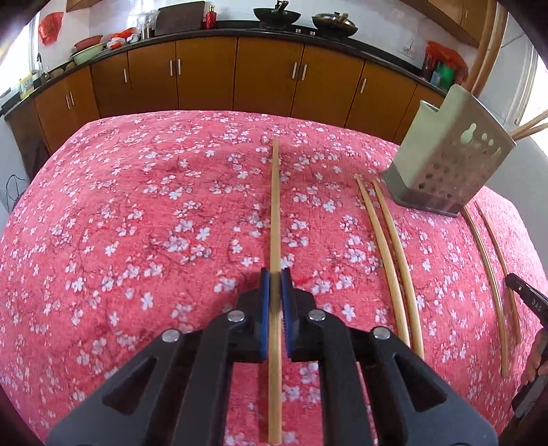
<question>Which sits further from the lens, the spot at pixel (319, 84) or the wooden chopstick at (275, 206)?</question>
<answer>Looks like the spot at pixel (319, 84).</answer>
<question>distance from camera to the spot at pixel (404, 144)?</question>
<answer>Roughly 18.3cm from the viewpoint.</answer>
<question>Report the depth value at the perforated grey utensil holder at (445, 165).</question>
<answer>It's 14.9cm away.</answer>
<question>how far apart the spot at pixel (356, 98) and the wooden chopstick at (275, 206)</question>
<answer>I get 133.6cm.</answer>
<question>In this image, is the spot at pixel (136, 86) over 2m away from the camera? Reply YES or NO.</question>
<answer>NO</answer>
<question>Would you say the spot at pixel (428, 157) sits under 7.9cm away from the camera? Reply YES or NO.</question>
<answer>NO</answer>
